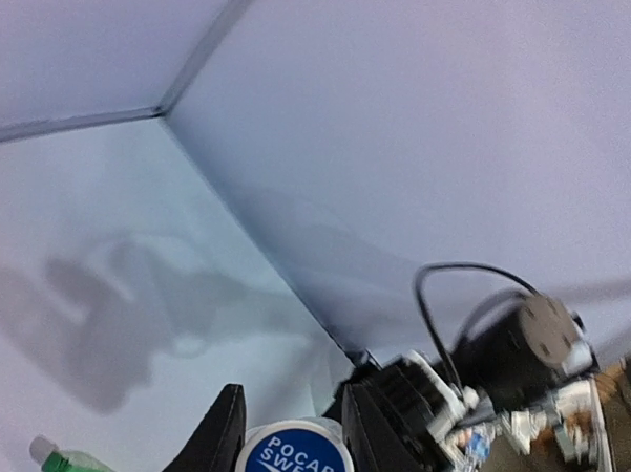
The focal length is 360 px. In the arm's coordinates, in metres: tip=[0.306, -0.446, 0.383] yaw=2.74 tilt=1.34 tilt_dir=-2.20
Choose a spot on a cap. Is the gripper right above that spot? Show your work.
Cap: pixel (289, 447)
Spot straight below the gripper: (56, 444)
Offset right in the picture ≈ -0.008 m, ignoring height (the point only appears right of the landing spot because of the viewpoint)
Offset up in the picture ≈ -0.015 m
Picture right, in the arm's axes = (cos(yaw), sin(yaw)) = (cos(2.74), sin(2.74)) = (-0.920, 0.391)
Picture up, in the arm's axes = (-sin(yaw), cos(yaw)) = (-0.391, -0.920)
Move = offset right × picture right + offset up × picture up = -0.008 × (-0.920, 0.391) + (-0.015) × (-0.391, -0.920) = (0.013, 0.011) m
Goal = tip + move = (0.306, -0.446) + (0.013, 0.011) = (0.319, -0.435) m
Length of the move = √(0.013² + 0.011²) = 0.017 m
Lined up (within 0.02 m)? 0.017 < 0.02, so yes
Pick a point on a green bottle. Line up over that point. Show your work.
Green bottle: pixel (54, 460)
Spot straight below the gripper: (56, 444)
Offset right in the picture ≈ -0.005 m
Offset up in the picture ≈ -0.022 m
Picture right, in the arm's axes = (cos(yaw), sin(yaw)) = (cos(2.74), sin(2.74)) = (-0.920, 0.391)
Picture up, in the arm's axes = (-sin(yaw), cos(yaw)) = (-0.391, -0.920)
Move = offset right × picture right + offset up × picture up = -0.005 × (-0.920, 0.391) + (-0.022) × (-0.391, -0.920) = (0.013, 0.018) m
Goal = tip + move = (0.306, -0.446) + (0.013, 0.018) = (0.319, -0.428) m
Length of the move = √(0.013² + 0.018²) = 0.022 m
Already lined up (within 0.02 m)? 0.022 ≥ 0.02, so no
